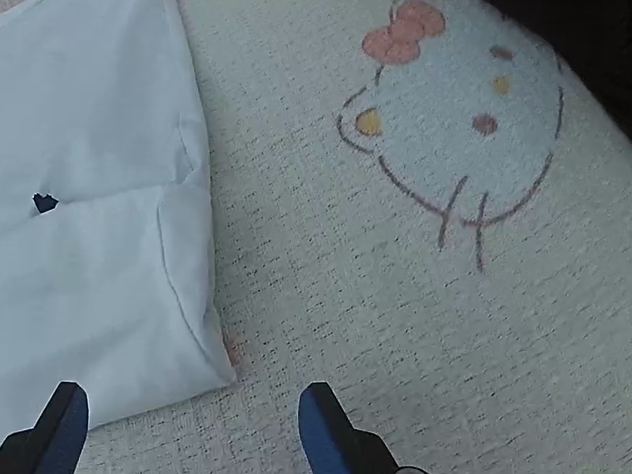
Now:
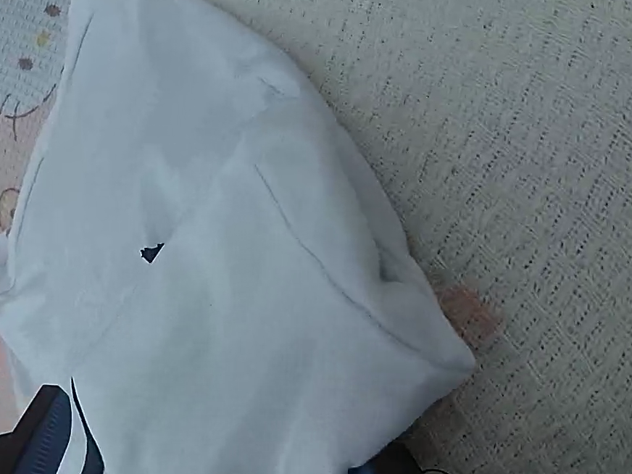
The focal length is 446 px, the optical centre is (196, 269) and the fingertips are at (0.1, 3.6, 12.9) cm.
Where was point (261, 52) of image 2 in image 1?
[194, 119]
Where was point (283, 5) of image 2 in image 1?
[231, 90]
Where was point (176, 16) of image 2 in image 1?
[160, 34]
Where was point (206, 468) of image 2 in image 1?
[16, 368]
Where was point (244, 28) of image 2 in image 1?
[195, 88]
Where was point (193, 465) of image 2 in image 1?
[6, 362]
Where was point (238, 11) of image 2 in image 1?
[200, 67]
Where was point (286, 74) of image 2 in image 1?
[198, 146]
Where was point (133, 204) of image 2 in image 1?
[43, 156]
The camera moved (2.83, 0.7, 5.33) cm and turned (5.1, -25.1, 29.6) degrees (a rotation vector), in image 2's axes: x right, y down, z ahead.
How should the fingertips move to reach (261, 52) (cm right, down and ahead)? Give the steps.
Match in image 1: (194, 119)
Lens distortion: too large to triangulate
Depth by eye ≈ 12.7 cm
Right of the camera ≈ 2.0 cm
Down from the camera ≈ -6.8 cm
From the fingertips = (right, down, depth) - fingertips = (2.0, -6.8, 12.7) - (0.1, 3.6, 12.9) = (1.9, -10.4, -0.2) cm
Between the fingers? no
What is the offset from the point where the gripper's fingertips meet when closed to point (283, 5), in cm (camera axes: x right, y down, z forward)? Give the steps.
Match in image 1: (231, 90)
Lens distortion: too large to triangulate
Depth by eye ≈ 13.4 cm
Right of the camera ≈ 3.0 cm
Down from the camera ≈ -9.2 cm
From the fingertips = (right, down, depth) - fingertips = (3.0, -9.2, 13.4) - (0.1, 3.6, 12.9) = (2.9, -12.8, 0.5) cm
Between the fingers? no
